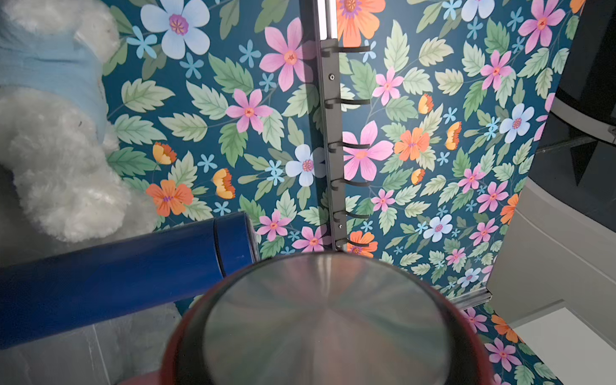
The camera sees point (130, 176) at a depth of 50.3 cm.
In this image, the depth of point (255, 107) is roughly 49.9 cm.
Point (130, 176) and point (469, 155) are 70.1 cm apart.
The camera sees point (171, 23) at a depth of 42.1 cm.
